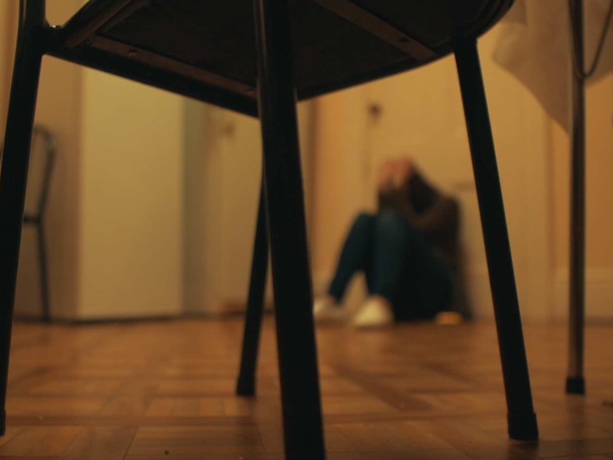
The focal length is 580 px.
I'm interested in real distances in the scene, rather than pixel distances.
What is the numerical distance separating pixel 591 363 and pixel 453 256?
158 centimetres

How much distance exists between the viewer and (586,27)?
32.4 inches

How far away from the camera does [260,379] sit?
0.89 meters

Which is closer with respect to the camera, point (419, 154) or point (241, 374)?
point (241, 374)

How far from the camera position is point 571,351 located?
2.57ft

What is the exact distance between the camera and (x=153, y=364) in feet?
3.48

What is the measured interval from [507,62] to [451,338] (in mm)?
1035

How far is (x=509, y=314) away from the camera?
502 millimetres

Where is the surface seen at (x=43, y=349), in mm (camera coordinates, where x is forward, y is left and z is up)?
(1296, 591, -268)

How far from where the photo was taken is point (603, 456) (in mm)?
471

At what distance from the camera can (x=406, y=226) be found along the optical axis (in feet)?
7.66

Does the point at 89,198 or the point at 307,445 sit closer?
the point at 307,445

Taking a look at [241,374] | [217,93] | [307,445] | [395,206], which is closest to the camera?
[307,445]

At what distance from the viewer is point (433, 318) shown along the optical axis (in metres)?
2.46

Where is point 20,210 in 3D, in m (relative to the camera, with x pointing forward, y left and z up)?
(0.49, 0.24, 0.02)

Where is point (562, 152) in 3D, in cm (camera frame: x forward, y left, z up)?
(252, -109, 33)

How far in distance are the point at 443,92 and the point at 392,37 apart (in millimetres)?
2442

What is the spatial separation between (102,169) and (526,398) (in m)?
2.07

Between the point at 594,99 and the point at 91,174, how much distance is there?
2.11 m

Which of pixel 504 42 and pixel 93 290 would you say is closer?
pixel 504 42

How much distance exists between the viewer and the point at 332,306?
223 cm

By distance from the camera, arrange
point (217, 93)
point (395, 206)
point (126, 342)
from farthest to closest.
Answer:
point (395, 206)
point (126, 342)
point (217, 93)

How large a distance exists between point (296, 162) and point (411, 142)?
262 cm
